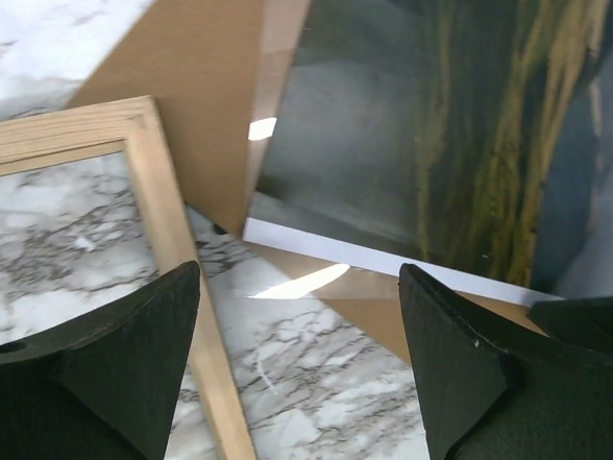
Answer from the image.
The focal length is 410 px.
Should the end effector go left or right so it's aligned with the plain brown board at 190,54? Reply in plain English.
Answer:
To reach the plain brown board at 190,54, the hand has to go left.
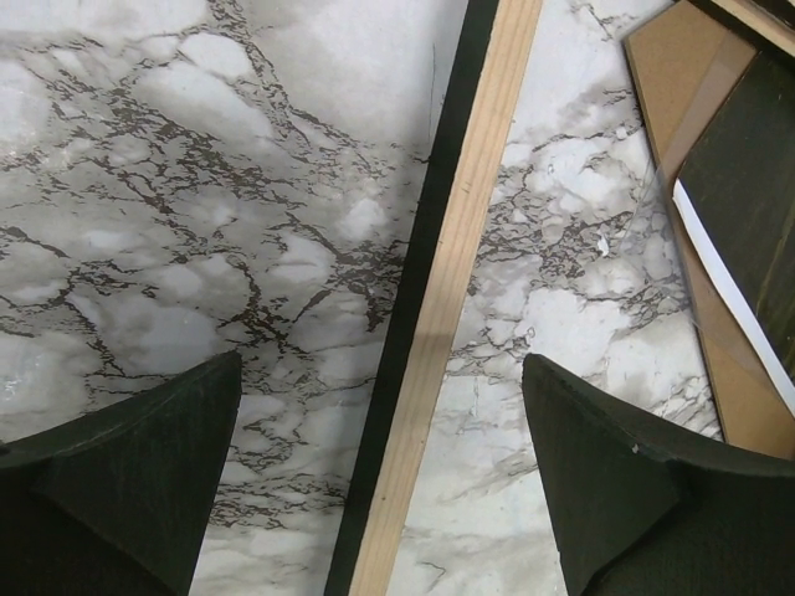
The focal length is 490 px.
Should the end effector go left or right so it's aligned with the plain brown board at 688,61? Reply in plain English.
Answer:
To reach the plain brown board at 688,61, the hand has to go right.
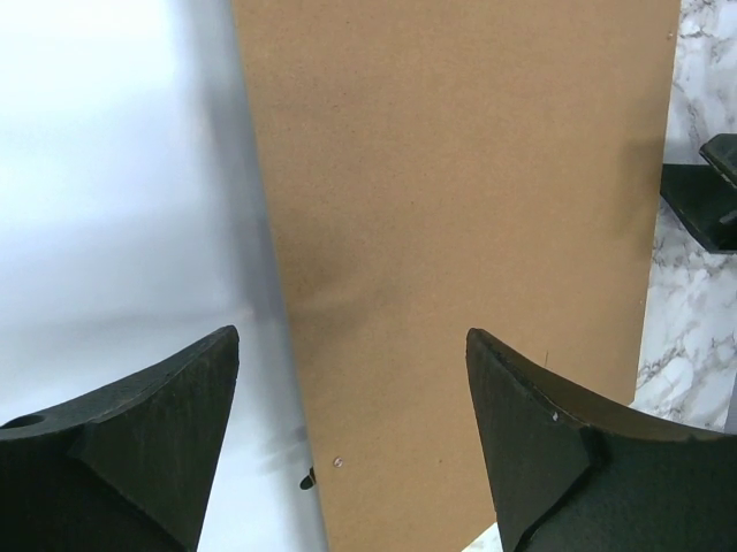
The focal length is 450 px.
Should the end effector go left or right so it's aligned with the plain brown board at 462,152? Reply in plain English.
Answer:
To reach the plain brown board at 462,152, the hand has to go right.
